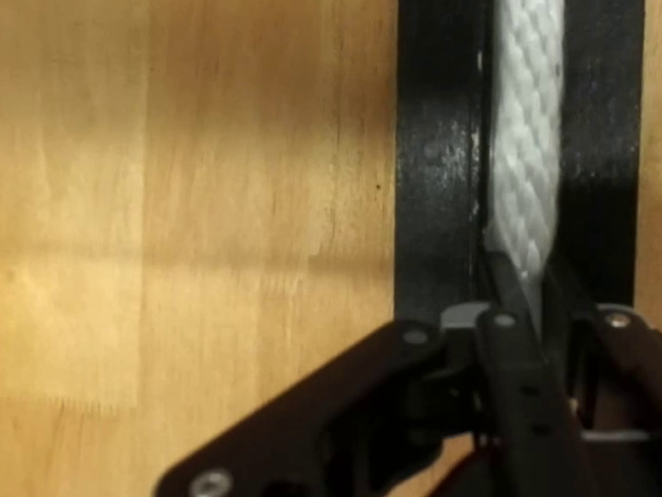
Looking at this photo, what's the depth of the board @ (432, 133), in mm? Digits only.
176

How far is pixel (18, 328) from me, looking through this camera, in mm? Digits only.
310

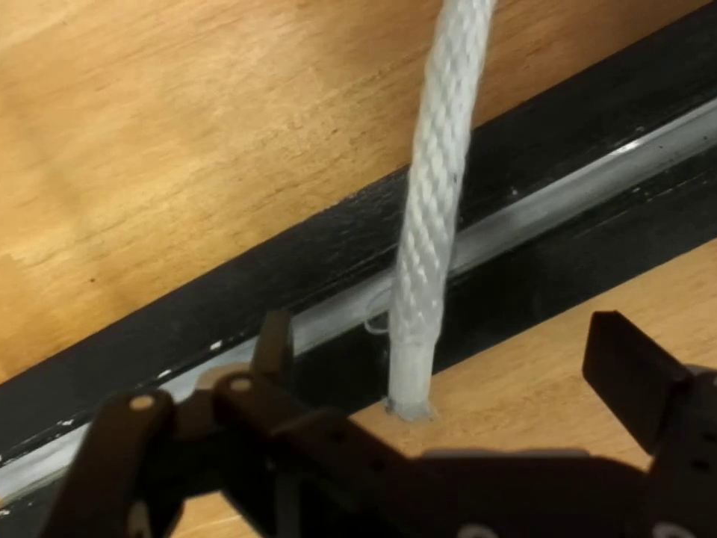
Looking at this photo, what's the depth of the pale groove @ (556, 209), in mm? Digits only.
181

How far is pixel (461, 129) from me, looking through this camera, in mm? Digits only.
164

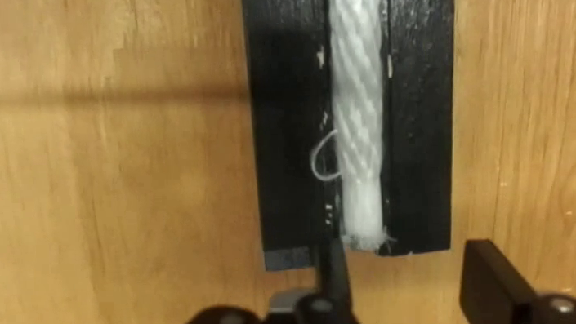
Looking at this photo, what's the depth of pixel (559, 251), in mm? Digits only.
281

How far is pixel (431, 94) from me, looking through this camera, in mm? Digits only.
199

